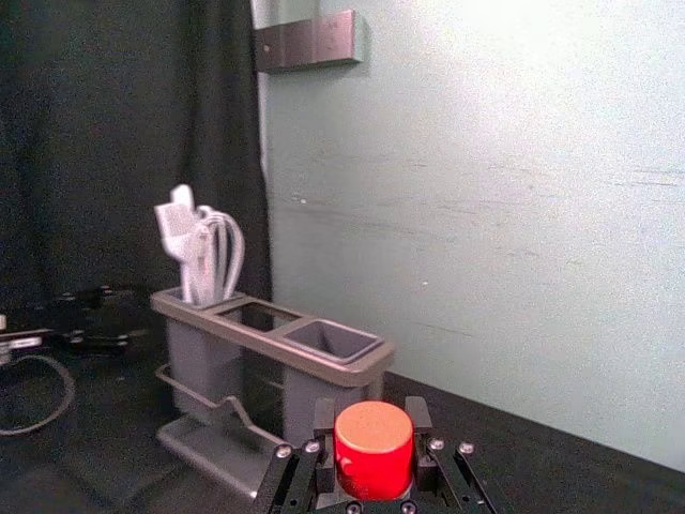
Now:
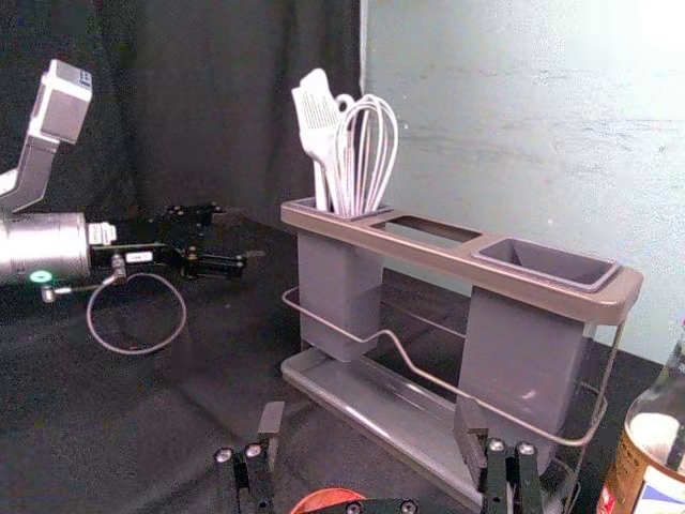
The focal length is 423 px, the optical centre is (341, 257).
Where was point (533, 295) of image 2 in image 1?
[312, 367]
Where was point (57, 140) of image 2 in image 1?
out of view
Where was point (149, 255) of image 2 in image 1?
[36, 340]
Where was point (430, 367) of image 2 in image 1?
hidden
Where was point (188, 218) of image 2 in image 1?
[78, 303]
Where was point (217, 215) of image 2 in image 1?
[107, 298]
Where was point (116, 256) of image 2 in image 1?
[2, 344]
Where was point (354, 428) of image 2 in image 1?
[215, 483]
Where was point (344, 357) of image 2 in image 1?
[207, 421]
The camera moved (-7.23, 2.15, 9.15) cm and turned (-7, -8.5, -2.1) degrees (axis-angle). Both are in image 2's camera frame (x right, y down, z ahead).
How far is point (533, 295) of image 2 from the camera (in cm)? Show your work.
Same point in image 1: (312, 367)
Lens distortion: small
With the camera's turn undone = (312, 367) rotated by (7, 8.5, 2.1) degrees = (372, 313)
Shift in x = 372 - 533 = -161 px
Pixels from centre = 372 - 341 = 31 px
Depth = (focal length · move right - pixels from centre · move ahead) / shift = (423 · (-7.23) - 31 · 9.15) / (-161) = (-3058.29 - 283.65) / (-161) = -3341.94 / (-161) = 20.8 cm
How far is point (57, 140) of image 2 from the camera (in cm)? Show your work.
Same point in image 1: out of view, so can't triangulate
Estimated depth ≈ 28.5 cm
